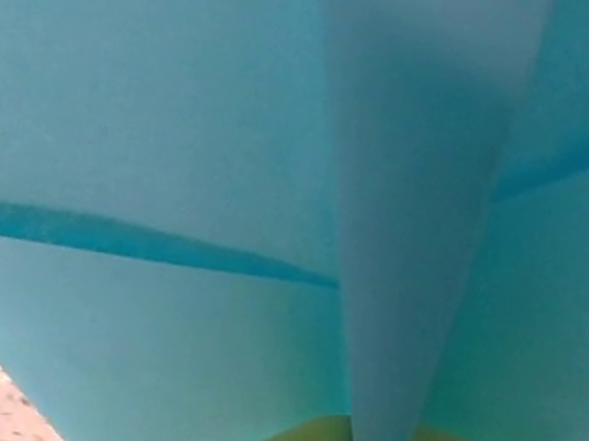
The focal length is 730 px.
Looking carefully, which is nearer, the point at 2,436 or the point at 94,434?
the point at 94,434

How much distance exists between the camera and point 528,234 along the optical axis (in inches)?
3.15

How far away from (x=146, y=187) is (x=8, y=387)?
2.95 inches

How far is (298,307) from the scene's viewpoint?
84mm

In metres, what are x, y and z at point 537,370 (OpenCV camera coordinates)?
(0.030, 0.019, 0.089)

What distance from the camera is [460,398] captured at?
3.52 inches

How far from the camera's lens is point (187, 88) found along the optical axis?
0.078m

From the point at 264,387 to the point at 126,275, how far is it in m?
0.021

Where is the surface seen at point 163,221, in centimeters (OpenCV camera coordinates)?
(-1.4, 0.0, 8.1)

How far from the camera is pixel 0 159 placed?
80 millimetres

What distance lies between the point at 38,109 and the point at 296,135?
2.7 centimetres

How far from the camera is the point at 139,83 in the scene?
0.078 m

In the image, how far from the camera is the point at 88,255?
0.270ft

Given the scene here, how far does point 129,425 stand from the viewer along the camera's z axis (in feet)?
0.304

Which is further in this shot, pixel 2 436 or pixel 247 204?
pixel 2 436

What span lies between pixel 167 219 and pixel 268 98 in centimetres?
1.7

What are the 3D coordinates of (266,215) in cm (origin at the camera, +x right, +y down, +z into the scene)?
(-0.3, -0.1, 8.1)

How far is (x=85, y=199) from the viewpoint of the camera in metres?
0.080

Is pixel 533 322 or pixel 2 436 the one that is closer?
pixel 533 322

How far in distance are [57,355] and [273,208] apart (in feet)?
0.102
